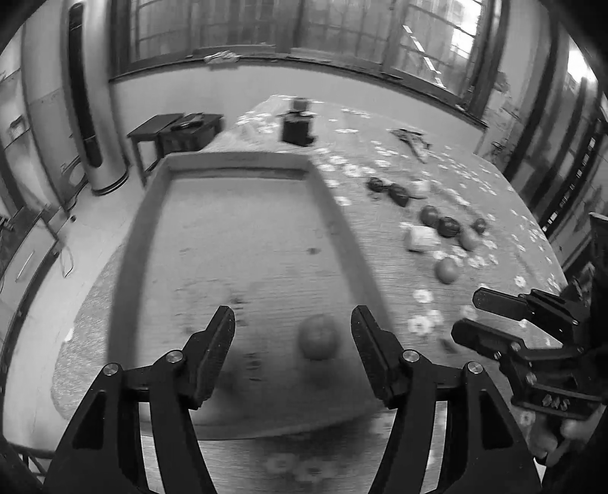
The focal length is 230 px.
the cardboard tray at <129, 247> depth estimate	16.5 cm.
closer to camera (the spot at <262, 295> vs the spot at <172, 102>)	The spot at <262, 295>.
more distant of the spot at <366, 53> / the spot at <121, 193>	The spot at <121, 193>.
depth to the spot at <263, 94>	118.8 cm.
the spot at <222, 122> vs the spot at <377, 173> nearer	The spot at <377, 173>.
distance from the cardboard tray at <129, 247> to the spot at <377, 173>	36.8 cm.
